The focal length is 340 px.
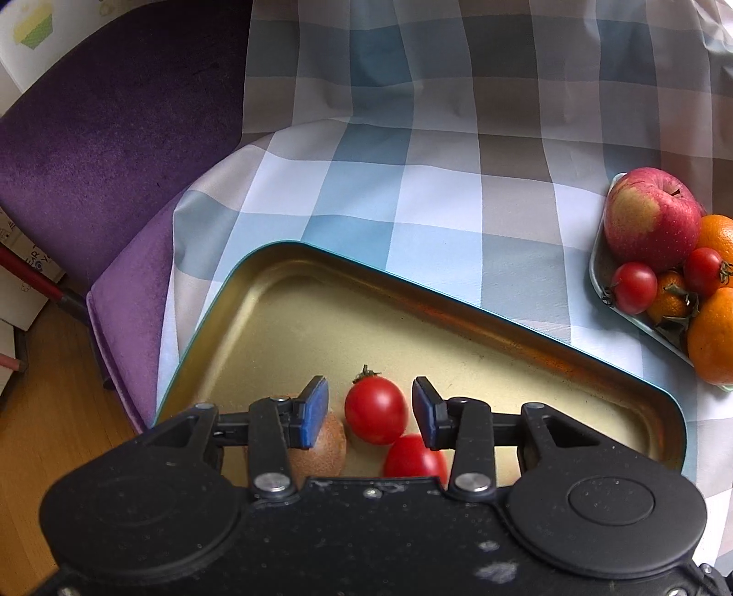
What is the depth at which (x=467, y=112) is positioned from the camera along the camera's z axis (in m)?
0.29

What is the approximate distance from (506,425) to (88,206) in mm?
365

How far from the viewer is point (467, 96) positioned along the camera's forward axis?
0.28 metres

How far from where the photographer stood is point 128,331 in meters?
0.24

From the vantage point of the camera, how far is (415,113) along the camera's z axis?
30.5cm

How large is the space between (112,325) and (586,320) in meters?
0.39

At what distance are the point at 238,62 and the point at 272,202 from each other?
0.557 feet

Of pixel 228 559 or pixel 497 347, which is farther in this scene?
pixel 497 347

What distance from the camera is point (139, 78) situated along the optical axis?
0.681 ft

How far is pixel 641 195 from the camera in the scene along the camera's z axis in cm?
16.2

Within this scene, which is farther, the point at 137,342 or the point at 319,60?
the point at 319,60

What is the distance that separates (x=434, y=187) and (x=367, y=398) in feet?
0.57

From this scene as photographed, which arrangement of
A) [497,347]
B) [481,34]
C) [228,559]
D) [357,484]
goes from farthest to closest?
[481,34] > [497,347] > [357,484] > [228,559]

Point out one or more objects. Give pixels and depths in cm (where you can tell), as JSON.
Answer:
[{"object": "red cherry tomato", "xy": [376, 417], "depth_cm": 16.7}, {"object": "purple chair", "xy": [115, 151], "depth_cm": 22.7}, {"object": "kiwi", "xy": [321, 440]}]

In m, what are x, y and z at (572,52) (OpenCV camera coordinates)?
(0.174, -0.220, 0.203)

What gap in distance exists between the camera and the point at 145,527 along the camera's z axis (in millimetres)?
39

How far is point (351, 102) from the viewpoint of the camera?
0.31 m

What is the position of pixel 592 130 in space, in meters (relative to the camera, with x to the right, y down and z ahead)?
(0.210, -0.165, 0.250)
